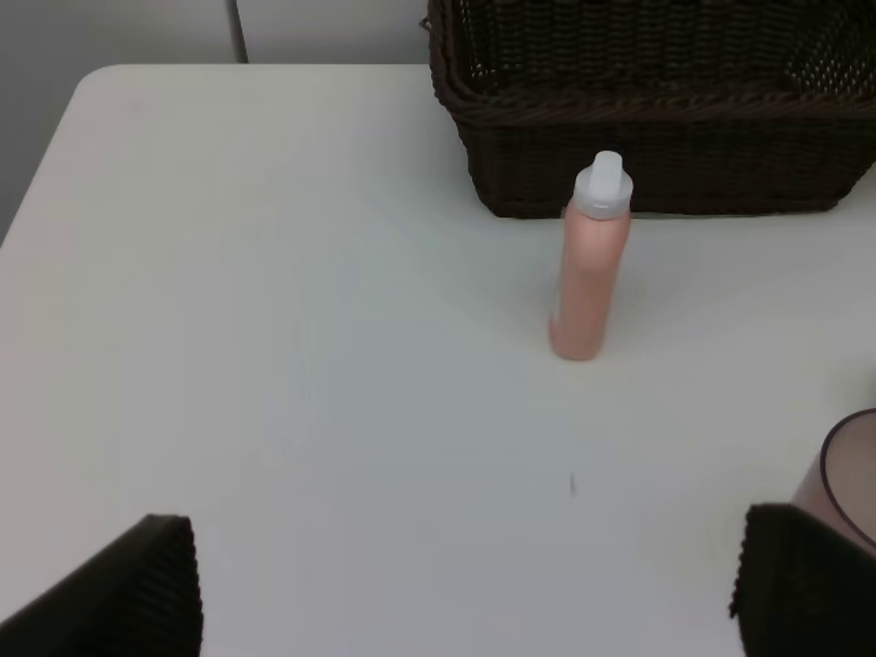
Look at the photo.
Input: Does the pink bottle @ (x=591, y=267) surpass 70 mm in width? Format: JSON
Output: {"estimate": false}
